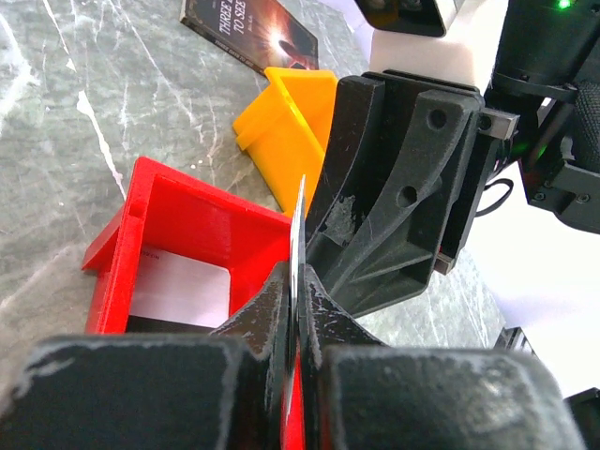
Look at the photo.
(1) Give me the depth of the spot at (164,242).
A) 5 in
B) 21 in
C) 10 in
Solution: C
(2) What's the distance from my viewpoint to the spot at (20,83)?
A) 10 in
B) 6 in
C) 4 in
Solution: A
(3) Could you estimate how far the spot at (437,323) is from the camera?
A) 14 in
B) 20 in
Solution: B
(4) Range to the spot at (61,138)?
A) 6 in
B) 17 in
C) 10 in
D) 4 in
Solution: C
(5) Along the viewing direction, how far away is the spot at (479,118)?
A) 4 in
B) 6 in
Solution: B
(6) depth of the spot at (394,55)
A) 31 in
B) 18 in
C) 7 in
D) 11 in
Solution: C
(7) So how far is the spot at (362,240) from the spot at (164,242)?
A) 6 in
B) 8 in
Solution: A
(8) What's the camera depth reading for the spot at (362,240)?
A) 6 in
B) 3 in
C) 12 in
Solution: A
